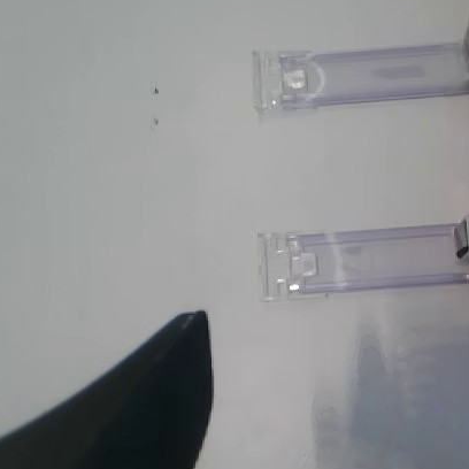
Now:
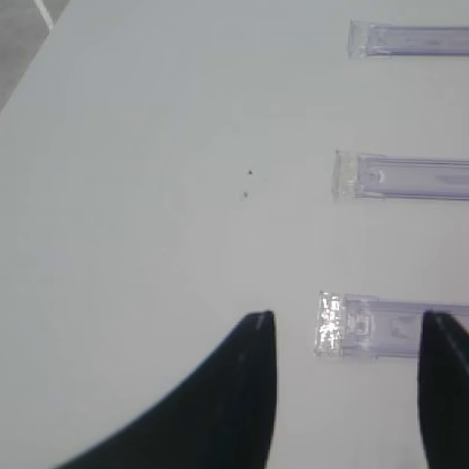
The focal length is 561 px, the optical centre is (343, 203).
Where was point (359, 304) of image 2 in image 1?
[302, 241]
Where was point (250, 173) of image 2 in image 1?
[155, 90]
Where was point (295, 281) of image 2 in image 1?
[229, 221]
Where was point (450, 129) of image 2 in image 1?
[383, 6]
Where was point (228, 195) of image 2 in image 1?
[134, 126]
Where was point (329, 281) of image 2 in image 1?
[265, 217]
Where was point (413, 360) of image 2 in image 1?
[363, 294]
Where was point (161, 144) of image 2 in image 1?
[41, 65]
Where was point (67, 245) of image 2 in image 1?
out of view
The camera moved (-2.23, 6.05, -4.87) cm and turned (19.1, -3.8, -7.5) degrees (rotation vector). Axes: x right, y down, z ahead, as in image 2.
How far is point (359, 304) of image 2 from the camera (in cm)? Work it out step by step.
Match in image 1: (302, 241)
Lens distortion: small
With the camera's turn undone = (302, 241) rotated by (-19.1, 3.8, 7.5) degrees = (320, 436)
Disparity in y = 436 − 304 = 132 px
Pixels from centre = 436 − 203 = 233 px
Depth = (focal length × move down − pixels from centre × move ahead) ÷ disparity = (561 × 6.05 − 233 × (-4.87)) ÷ 132 = (3394.05 − (-1134.71)) ÷ 132 = 4528.76 ÷ 132 = 34.3 cm
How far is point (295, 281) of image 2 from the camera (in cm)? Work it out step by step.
Match in image 1: (229, 221)
Lens distortion: small
With the camera's turn undone = (229, 221) rotated by (-19.1, 3.8, 7.5) degrees = (247, 402)
Disparity in y = 402 − 281 = 121 px
Pixels from centre = 402 − 203 = 199 px
Depth = (focal length × move down − pixels from centre × move ahead) ÷ disparity = (561 × 6.05 − 199 × (-4.87)) ÷ 121 = (3394.05 − (-969.13)) ÷ 121 = 4363.18 ÷ 121 = 36.1 cm
